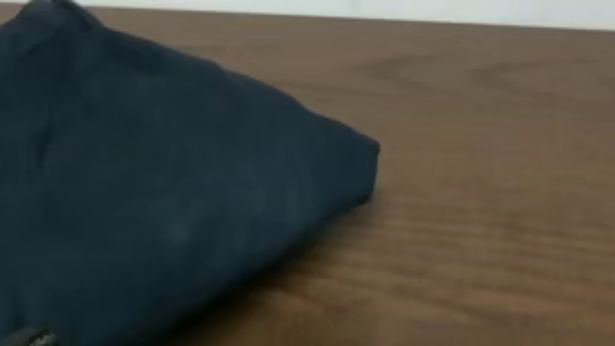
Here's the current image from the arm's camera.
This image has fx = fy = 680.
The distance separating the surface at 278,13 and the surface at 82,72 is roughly 28 centimeters.
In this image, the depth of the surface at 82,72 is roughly 36 centimeters.
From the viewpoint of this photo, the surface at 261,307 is 33 centimeters away.
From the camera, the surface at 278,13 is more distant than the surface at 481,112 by 15 centimeters.
